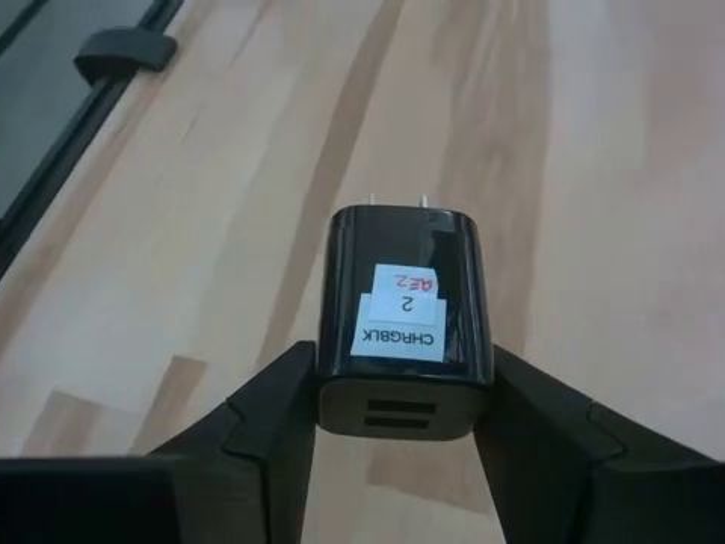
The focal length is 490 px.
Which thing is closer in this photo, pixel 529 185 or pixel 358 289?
pixel 358 289

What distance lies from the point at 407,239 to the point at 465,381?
0.029m

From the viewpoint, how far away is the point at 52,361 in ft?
0.653

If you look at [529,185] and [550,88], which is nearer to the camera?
[529,185]

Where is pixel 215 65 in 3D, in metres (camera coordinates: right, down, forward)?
(-0.085, -0.118, 0.281)

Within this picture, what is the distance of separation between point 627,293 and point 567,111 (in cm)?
10.0

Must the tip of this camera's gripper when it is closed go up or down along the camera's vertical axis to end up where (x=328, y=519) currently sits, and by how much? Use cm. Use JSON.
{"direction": "down", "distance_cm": 6.4}

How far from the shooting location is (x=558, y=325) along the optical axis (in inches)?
7.53

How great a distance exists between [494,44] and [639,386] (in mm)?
190

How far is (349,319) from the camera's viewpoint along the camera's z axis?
84mm

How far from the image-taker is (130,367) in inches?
7.69

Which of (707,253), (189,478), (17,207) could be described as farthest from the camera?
(17,207)

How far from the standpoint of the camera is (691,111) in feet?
0.779

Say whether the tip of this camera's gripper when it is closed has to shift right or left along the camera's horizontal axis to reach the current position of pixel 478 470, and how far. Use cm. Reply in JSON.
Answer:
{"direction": "right", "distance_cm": 3.2}

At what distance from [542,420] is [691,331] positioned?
0.150 m

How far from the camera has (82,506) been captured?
0.036m

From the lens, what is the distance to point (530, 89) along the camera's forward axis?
0.252 meters

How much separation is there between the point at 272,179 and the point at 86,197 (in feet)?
0.310

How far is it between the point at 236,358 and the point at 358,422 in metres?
0.113

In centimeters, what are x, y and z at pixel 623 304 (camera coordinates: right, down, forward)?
(10.1, 1.3, 19.4)

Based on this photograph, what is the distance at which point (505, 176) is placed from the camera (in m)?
0.228

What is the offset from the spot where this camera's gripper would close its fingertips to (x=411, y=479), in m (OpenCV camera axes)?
(0.010, 0.052, 0.059)

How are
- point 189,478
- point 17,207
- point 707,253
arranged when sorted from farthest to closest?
point 17,207
point 707,253
point 189,478

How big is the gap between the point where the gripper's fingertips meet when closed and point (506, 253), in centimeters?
11.6

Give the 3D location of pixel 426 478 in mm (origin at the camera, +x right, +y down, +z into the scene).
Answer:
(22, 70, 168)

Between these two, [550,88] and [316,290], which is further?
[550,88]

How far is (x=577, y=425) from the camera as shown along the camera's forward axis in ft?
0.225
